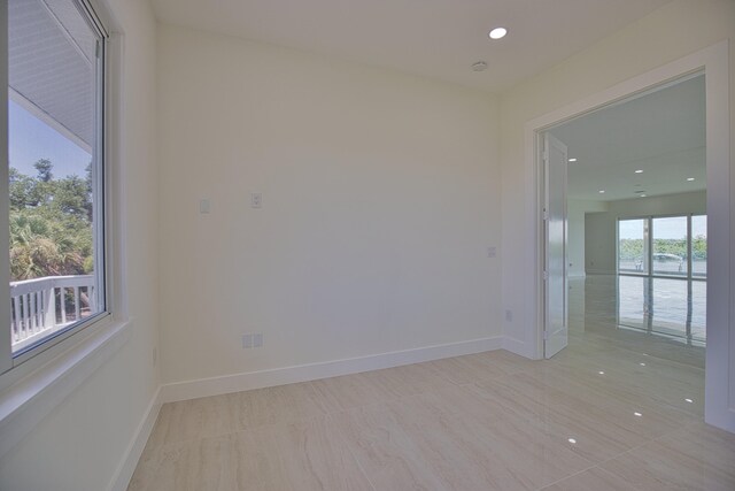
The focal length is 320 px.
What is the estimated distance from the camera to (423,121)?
337 cm

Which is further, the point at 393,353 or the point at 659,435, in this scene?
the point at 393,353

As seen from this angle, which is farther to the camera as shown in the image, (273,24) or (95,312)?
(273,24)

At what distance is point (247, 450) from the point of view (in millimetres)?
1899

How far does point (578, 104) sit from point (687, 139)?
401cm

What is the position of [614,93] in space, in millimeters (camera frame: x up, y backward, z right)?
(1233, -2621, 2013)

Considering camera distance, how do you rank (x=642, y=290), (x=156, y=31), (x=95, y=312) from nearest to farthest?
1. (x=95, y=312)
2. (x=156, y=31)
3. (x=642, y=290)

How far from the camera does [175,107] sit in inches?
98.0

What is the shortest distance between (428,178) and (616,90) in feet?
5.48

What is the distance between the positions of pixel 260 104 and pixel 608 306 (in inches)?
277

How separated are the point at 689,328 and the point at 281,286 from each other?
558 cm

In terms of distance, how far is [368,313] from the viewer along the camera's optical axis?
10.2 feet

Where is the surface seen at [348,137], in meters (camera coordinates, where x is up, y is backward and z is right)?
(1.01, -3.03, -0.18)

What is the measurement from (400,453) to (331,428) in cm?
50

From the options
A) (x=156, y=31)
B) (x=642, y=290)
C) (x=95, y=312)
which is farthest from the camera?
(x=642, y=290)

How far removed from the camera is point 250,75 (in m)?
2.71

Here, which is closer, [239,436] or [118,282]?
[118,282]

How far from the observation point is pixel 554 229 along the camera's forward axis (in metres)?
3.47

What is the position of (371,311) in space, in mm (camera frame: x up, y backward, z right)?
(-634, -3123, 39)

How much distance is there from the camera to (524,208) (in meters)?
3.45

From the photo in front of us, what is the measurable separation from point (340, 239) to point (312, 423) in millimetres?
1505

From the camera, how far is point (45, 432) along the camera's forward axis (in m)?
0.94

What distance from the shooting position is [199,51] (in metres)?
2.56
